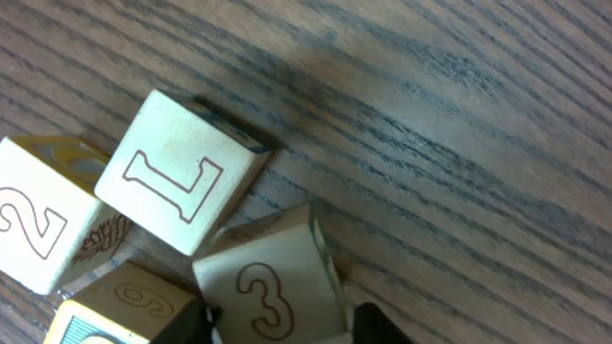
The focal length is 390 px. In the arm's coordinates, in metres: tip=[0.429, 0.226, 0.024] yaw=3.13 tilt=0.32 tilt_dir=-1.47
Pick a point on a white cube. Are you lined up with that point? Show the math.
White cube: at (265, 275)
Spot straight below the gripper: (292, 322)
Gap right in the picture ≈ -0.006 m
Gap up in the picture ≈ 0.013 m
Picture right, in the arm's axes = (cos(yaw), sin(yaw)) = (cos(3.13), sin(3.13)) = (-1.000, 0.012)
Picture up, in the arm's axes = (-sin(yaw), cos(yaw)) = (-0.012, -1.000)
Move = gap right × picture right + gap up × picture up = -0.006 × (-1.000, 0.012) + 0.013 × (-0.012, -1.000) = (0.006, -0.013) m
Target = tip + move = (0.429, 0.226) + (0.006, -0.013) = (0.435, 0.213) m
Length of the move = √(0.006² + (-0.013)²) = 0.014 m
Lined up (within 0.02 m)? 0.014 < 0.02, so yes
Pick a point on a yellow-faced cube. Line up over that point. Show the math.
Yellow-faced cube: at (36, 223)
Spot straight below the gripper: (292, 322)
Gap right in the picture ≈ -0.063 m
Gap up in the picture ≈ 0.024 m
Picture right, in the arm's axes = (cos(yaw), sin(yaw)) = (cos(3.13), sin(3.13)) = (-1.000, 0.012)
Picture up, in the arm's axes = (-sin(yaw), cos(yaw)) = (-0.012, -1.000)
Move = gap right × picture right + gap up × picture up = -0.063 × (-1.000, 0.012) + 0.024 × (-0.012, -1.000) = (0.063, -0.025) m
Target = tip + move = (0.429, 0.226) + (0.063, -0.025) = (0.492, 0.201) m
Length of the move = √(0.063² + (-0.025)²) = 0.068 m
Lined up before moving (within 0.02 m)? 0.068 ≥ 0.02, so no
